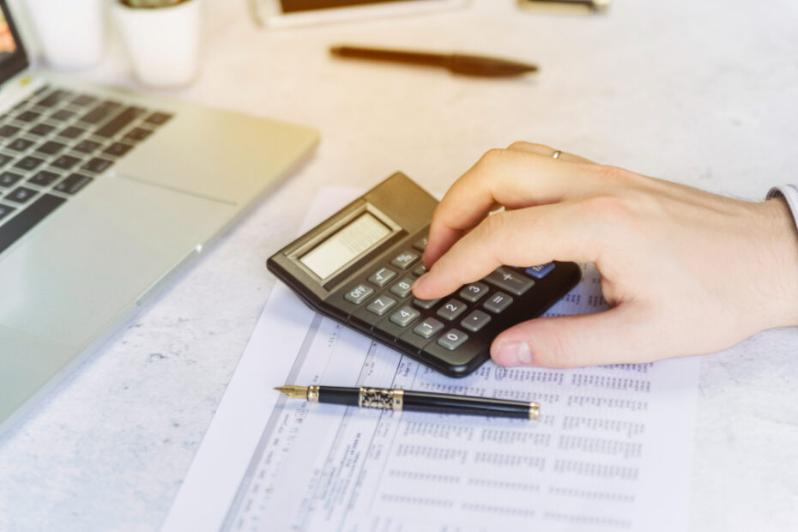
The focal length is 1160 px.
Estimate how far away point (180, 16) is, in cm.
69.2
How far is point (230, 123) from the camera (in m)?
0.679
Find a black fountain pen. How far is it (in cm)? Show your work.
Position in the image: (411, 402)
Edges: (275, 389), (537, 412)
Size in the image = sqrt((537 - 275)^2 + (412 - 389)^2) = 263 px
True size ≈ 11.4 cm
Depth = focal length * true size / size in the image = 1160 * 11.4 / 263 = 50.3 cm
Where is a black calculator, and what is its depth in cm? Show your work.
Position in the image: (387, 271)
Edges: (287, 245), (539, 315)
Size in the image = sqrt((539 - 287)^2 + (315 - 245)^2) = 262 px
True size ≈ 12.3 cm
Depth = focal length * true size / size in the image = 1160 * 12.3 / 262 = 54.5 cm
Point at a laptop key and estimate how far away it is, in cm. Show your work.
Position in the image: (119, 122)
Edges: (97, 136), (141, 108)
Size in the image = sqrt((141 - 97)^2 + (136 - 108)^2) = 52 px
True size ≈ 3.0 cm
Depth = focal length * true size / size in the image = 1160 * 3.0 / 52 = 66.9 cm
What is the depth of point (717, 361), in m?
0.523
